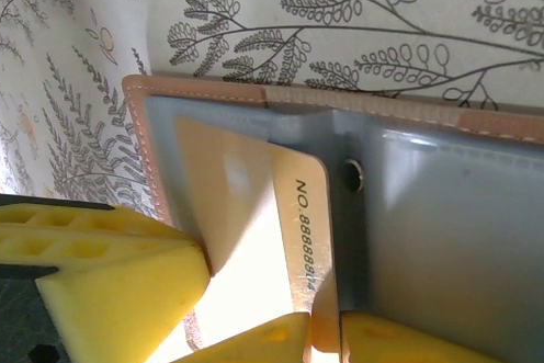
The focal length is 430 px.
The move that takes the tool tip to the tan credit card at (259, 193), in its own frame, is 14 mm left, 27 mm up and 14 mm forward.
